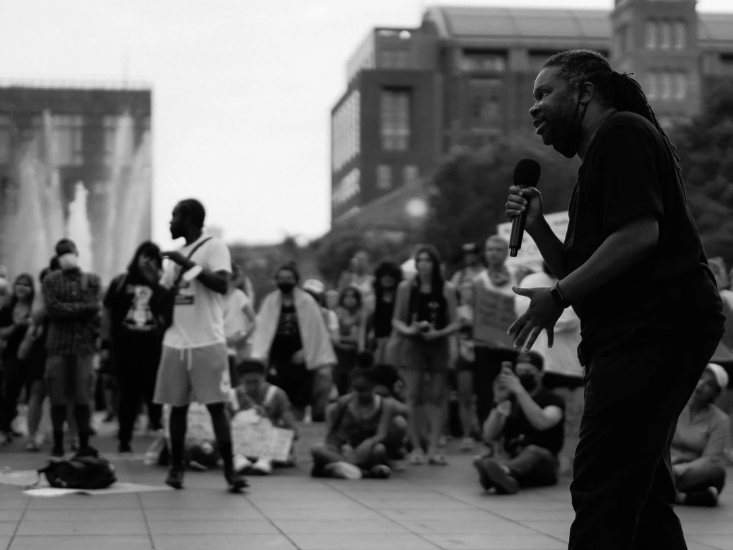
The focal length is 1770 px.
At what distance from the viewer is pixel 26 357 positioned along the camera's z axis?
16885 millimetres

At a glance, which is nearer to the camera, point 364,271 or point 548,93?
point 548,93

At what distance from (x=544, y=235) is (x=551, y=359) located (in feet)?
32.4

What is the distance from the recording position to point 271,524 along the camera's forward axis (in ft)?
33.3

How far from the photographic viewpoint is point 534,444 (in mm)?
13393

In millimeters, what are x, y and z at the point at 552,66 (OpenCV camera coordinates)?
(595, -669, 5682)

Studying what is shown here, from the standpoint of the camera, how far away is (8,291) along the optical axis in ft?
64.9

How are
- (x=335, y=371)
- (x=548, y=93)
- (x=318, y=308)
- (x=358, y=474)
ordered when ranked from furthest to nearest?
(x=335, y=371), (x=318, y=308), (x=358, y=474), (x=548, y=93)

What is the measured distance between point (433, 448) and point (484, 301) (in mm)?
1396

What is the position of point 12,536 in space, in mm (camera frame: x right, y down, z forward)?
(-1874, 1383, 9397)

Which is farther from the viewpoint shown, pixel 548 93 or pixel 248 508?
pixel 248 508

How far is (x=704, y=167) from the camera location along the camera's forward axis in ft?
221

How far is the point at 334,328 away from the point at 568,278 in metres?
16.4

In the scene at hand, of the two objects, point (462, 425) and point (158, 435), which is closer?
point (158, 435)

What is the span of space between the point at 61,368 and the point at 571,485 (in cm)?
1028

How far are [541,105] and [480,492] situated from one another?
289 inches

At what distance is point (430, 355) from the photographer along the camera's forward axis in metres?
16.0

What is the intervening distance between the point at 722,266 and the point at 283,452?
17.1 ft

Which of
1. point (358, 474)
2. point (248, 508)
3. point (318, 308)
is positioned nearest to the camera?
point (248, 508)

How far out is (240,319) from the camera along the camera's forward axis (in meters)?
16.5

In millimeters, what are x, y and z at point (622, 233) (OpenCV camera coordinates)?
(763, -125, 5266)

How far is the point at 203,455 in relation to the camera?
1481cm

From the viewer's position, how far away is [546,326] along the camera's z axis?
5278 millimetres
